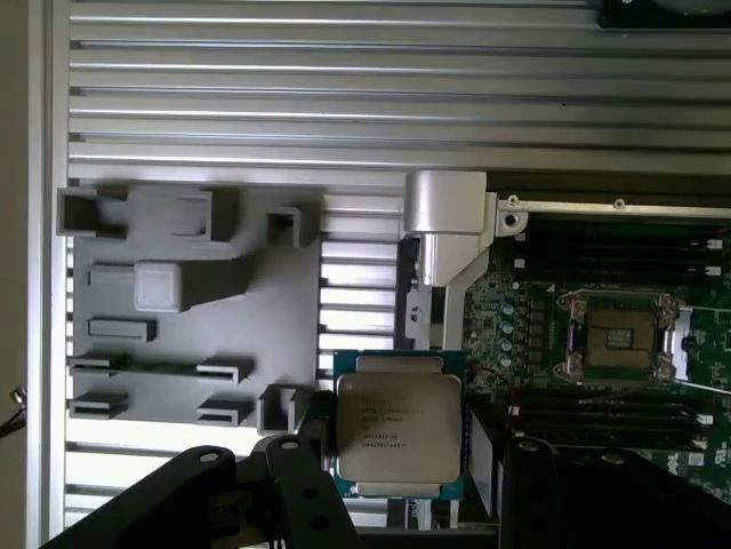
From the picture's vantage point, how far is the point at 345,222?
381 millimetres

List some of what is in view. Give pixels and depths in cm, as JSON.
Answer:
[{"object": "cpu", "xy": [396, 426], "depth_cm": 13.6}]

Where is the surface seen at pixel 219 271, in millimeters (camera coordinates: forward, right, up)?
(316, -102, 6)

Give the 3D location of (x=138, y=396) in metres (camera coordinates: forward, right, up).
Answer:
(0.389, -0.197, -0.102)

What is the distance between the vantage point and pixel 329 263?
0.384 m

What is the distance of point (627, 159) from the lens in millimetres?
377

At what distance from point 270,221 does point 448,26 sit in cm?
22.6

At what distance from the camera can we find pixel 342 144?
0.380 m

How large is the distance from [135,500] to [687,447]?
1.292ft

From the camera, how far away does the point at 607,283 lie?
356 millimetres

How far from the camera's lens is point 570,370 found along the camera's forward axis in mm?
357

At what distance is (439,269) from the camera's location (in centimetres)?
21.8

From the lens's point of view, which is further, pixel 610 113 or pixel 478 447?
pixel 610 113

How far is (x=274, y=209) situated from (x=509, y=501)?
292 millimetres

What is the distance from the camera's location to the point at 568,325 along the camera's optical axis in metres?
0.356

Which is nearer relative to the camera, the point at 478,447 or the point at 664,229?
the point at 478,447

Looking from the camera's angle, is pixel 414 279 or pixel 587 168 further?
pixel 587 168

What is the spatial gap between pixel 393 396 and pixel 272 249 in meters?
0.264
